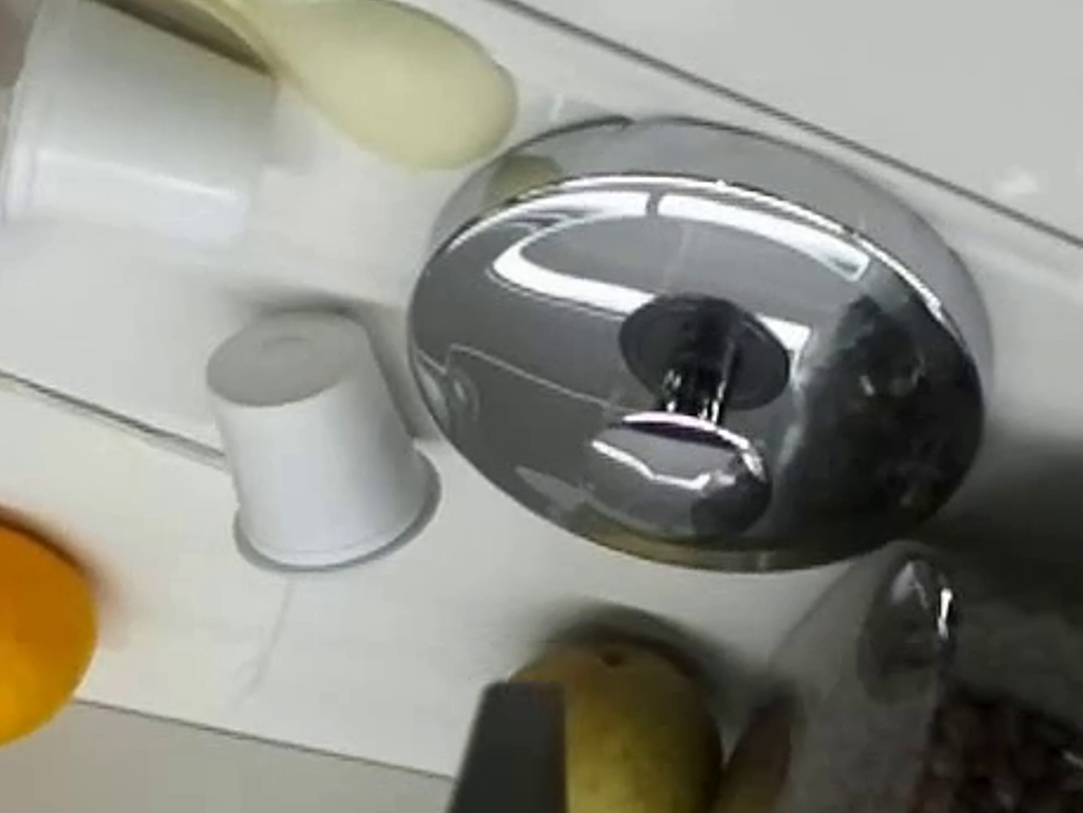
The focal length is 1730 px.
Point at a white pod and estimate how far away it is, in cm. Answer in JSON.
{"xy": [320, 440], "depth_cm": 38.8}
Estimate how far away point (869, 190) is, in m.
0.35
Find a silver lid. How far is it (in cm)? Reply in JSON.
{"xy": [698, 346], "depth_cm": 36.3}
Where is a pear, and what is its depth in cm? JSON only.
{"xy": [630, 807], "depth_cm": 45.3}
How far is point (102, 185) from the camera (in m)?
0.33
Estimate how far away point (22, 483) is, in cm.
47.7
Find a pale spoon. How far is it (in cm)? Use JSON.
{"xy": [393, 72], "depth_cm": 33.5}
